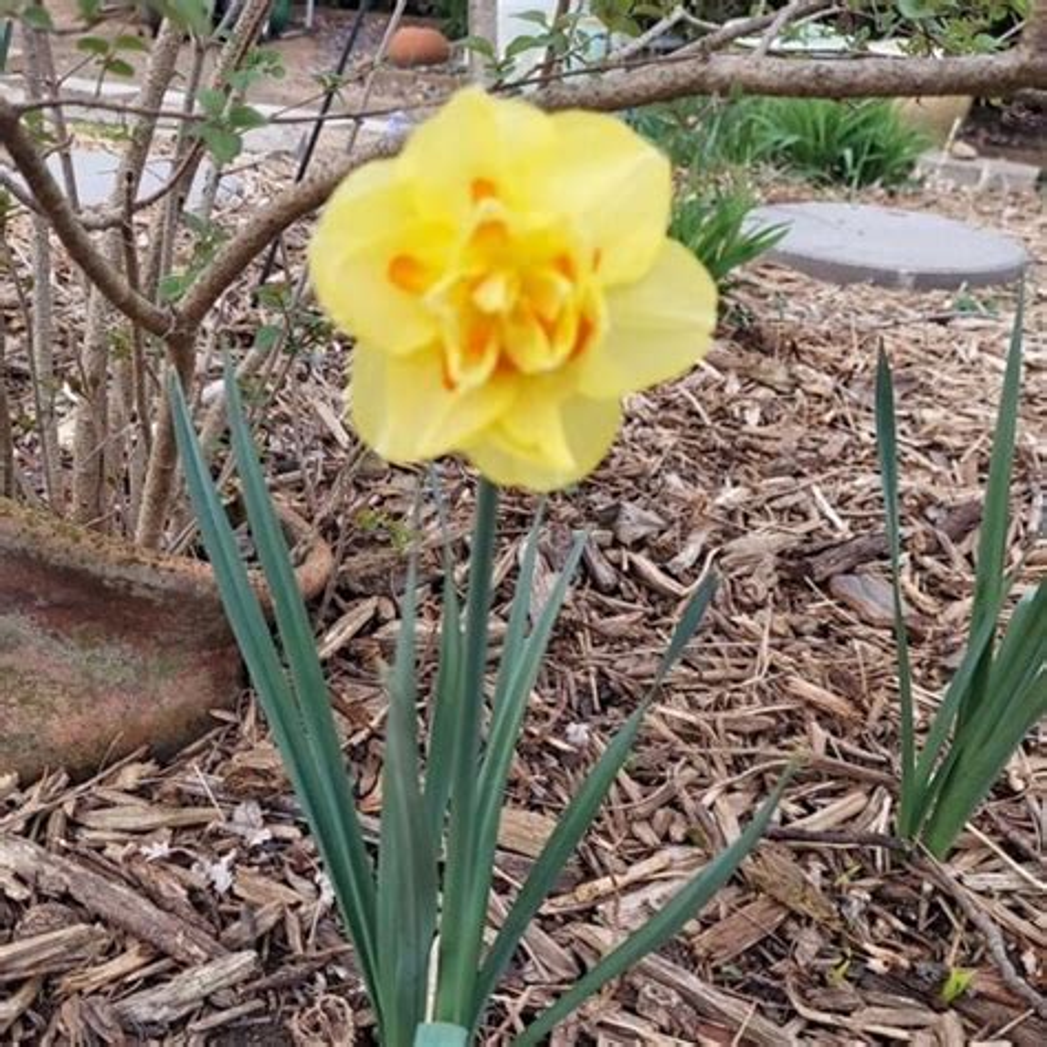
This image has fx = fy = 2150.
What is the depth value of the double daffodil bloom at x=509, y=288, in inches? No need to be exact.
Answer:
22in
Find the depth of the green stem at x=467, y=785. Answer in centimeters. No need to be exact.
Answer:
65cm
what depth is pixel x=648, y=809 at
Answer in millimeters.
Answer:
841mm
